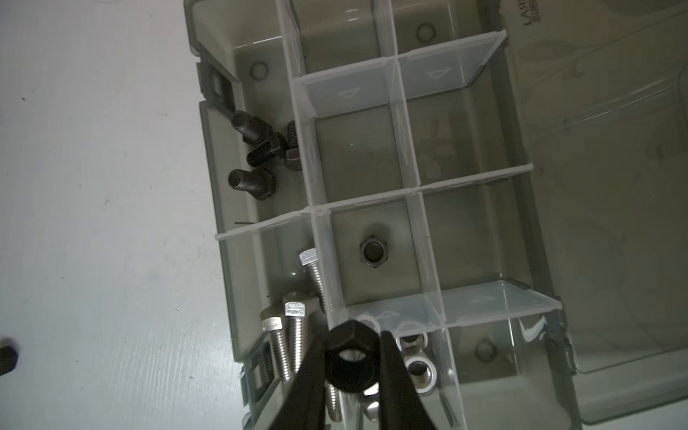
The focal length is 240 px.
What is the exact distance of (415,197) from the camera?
14.8 centimetres

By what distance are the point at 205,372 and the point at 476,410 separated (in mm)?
209

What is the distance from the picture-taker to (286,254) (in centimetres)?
19.6

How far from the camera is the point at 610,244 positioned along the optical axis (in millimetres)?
183

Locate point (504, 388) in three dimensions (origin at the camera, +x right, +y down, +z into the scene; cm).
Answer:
(11.3, 12.5, 17.9)

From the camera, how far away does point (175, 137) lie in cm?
20.8

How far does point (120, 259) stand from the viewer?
20.6 centimetres

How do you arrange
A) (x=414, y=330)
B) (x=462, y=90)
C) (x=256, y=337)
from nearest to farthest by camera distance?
(x=414, y=330) → (x=256, y=337) → (x=462, y=90)

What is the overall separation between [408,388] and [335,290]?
0.333ft

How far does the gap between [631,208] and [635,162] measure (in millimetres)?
33

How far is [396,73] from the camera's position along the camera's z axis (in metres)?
0.144

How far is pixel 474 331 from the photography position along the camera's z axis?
0.609ft

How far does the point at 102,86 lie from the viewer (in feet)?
0.700

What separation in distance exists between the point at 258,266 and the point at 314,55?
0.552 ft

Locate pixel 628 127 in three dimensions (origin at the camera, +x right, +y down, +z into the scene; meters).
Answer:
(0.212, -0.059, 0.185)

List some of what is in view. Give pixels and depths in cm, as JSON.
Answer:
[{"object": "black nut", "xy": [351, 363], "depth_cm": 8.8}, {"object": "organizer case", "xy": [219, 167], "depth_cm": 16.1}]

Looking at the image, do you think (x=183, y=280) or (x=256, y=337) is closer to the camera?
(x=256, y=337)

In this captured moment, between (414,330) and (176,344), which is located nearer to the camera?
(414,330)
